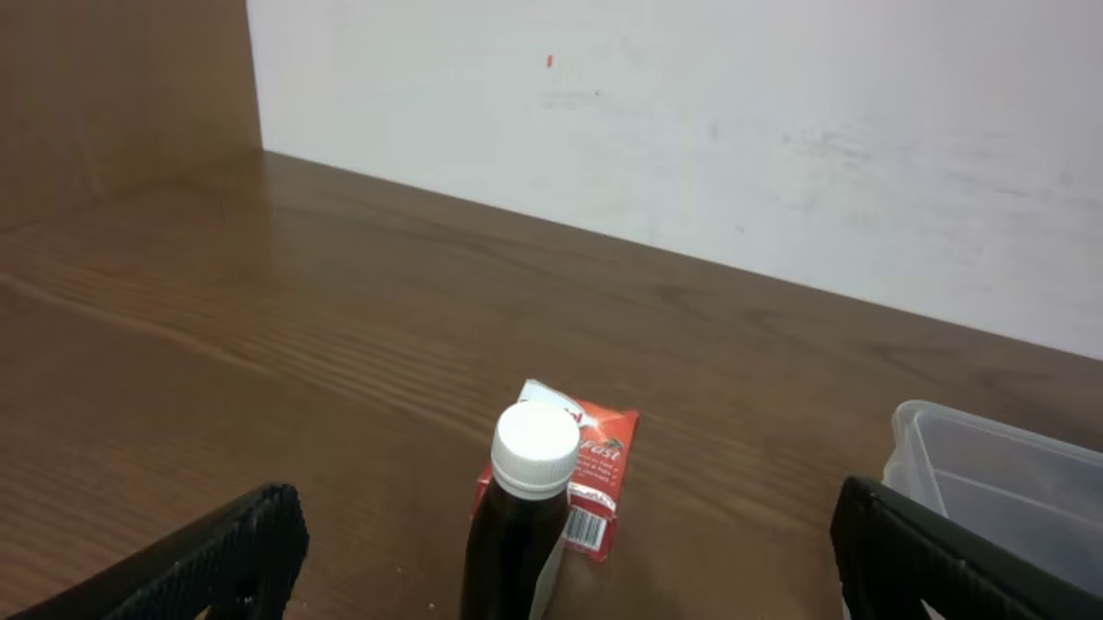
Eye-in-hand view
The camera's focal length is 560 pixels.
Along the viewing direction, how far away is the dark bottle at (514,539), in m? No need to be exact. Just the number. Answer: 0.20
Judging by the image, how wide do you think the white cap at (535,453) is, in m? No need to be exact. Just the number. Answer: 0.03
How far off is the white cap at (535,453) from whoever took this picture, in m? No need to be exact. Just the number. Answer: 0.18
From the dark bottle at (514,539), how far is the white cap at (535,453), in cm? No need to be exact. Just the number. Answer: 4
